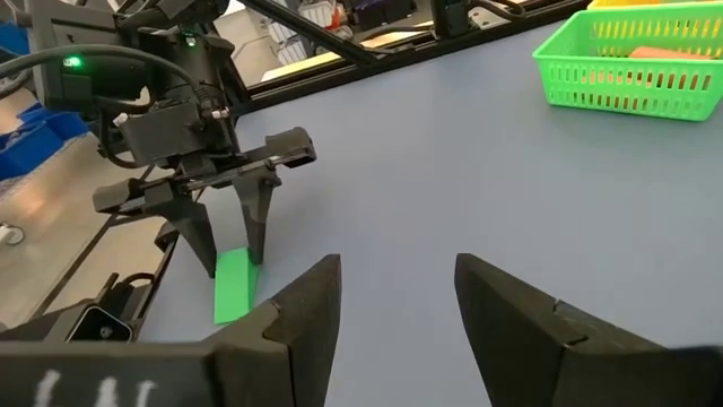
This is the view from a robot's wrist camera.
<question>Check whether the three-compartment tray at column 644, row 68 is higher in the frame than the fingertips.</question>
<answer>Yes</answer>
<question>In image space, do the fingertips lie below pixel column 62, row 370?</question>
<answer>No</answer>
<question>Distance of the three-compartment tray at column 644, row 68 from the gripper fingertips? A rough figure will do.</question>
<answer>Approx. 0.29 metres</answer>
